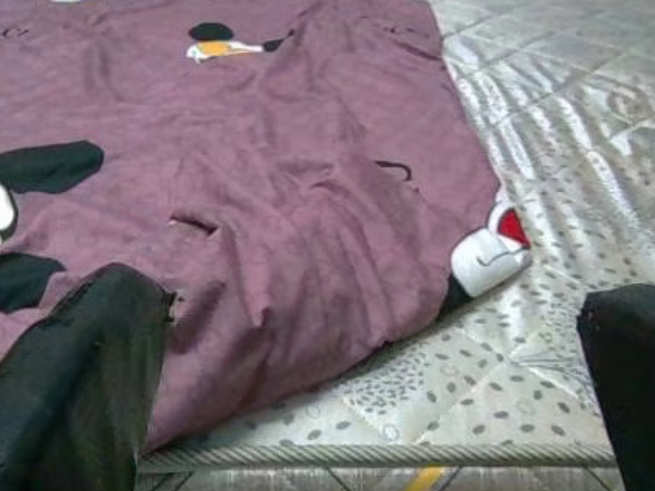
[request] The surface at (465, 20) is how far from the camera? Answer in a sentence.
[reply] From where the picture was taken, the surface at (465, 20) is about 93.2 centimeters away.
[request] If you stretched a string from the surface at (507, 54) straight to the surface at (420, 123), how long would it be? Answer in a sentence.
[reply] A straight line from the surface at (507, 54) to the surface at (420, 123) would be 29.6 centimeters long.
[request] Looking at this photo, would you say the surface at (420, 123) is nearer to the camera than the surface at (347, 279)?
[reply] No.
[request] Between the surface at (465, 20) and the surface at (438, 31), what's the distance? Answer in a sentence.
[reply] Between the surface at (465, 20) and the surface at (438, 31), the distance is 8.9 centimeters.
[request] The surface at (527, 326): more than 70 centimeters from the lens or not?
[reply] No.
